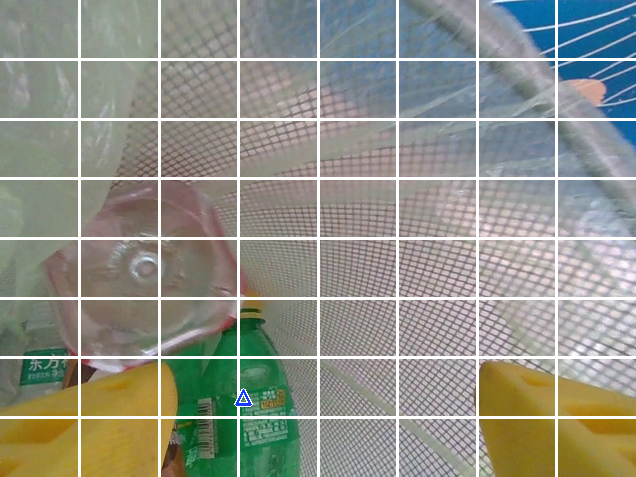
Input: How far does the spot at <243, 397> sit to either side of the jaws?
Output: left: 44 mm
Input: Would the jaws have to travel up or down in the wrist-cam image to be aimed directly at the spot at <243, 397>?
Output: down
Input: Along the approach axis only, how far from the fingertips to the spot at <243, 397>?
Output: approximately 89 mm
